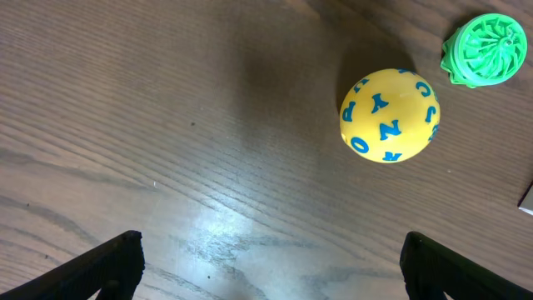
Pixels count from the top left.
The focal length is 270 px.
Suppose the round green spoked toy and the yellow ball swapped positions. From the camera's view, which side of the round green spoked toy would the yellow ball sit on, right or left?
Answer:
right
If the gripper were directly over the yellow ball but should be over the round green spoked toy, which way should it shift to correct the error, right or left?
Answer:
right
If this photo were turned upside down, which would then appear higher in it: the round green spoked toy or the yellow ball?
Answer:
the yellow ball
